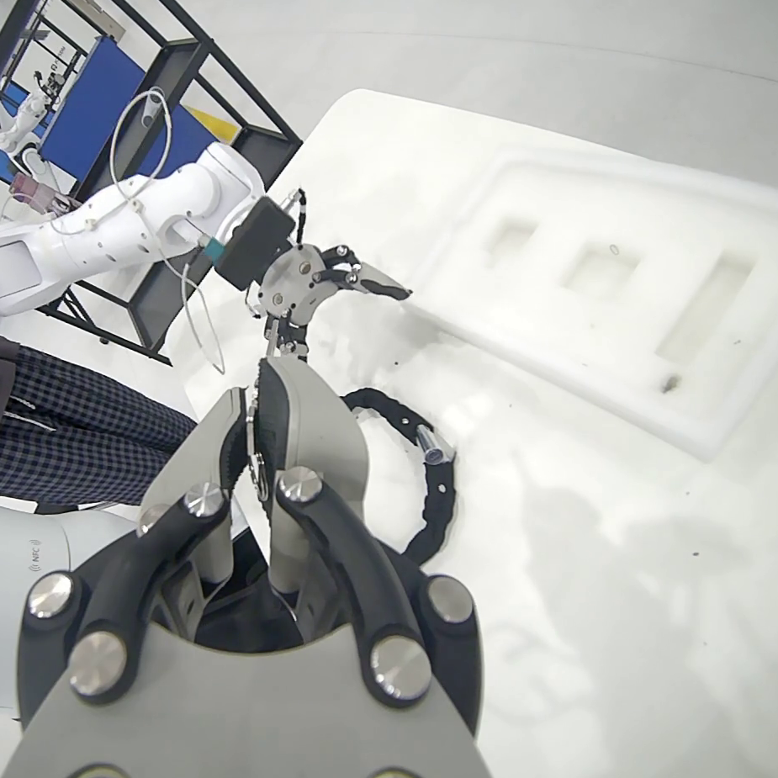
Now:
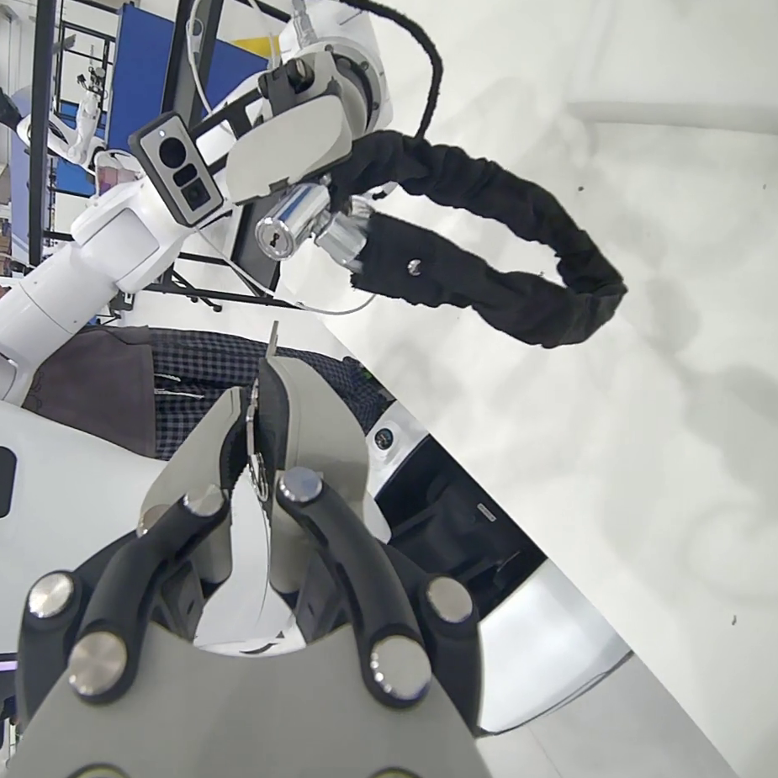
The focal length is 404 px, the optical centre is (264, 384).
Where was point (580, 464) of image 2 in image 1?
hidden
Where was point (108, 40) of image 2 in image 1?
[79, 53]
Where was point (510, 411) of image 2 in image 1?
hidden
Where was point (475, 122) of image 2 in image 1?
hidden
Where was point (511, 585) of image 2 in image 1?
hidden
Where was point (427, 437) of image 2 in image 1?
hidden
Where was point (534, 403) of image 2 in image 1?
hidden
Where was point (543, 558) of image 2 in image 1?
hidden
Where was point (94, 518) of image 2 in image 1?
out of view
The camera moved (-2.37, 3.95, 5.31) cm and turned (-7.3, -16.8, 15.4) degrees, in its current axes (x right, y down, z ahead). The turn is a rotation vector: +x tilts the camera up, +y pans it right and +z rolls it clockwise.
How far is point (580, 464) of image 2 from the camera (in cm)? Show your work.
Match in image 1: hidden, so can't triangulate
Estimated depth: about 35.4 cm
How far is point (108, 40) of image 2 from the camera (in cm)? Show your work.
Match in image 1: (79, 53)
Lens distortion: too large to triangulate
Estimated depth: about 294.9 cm
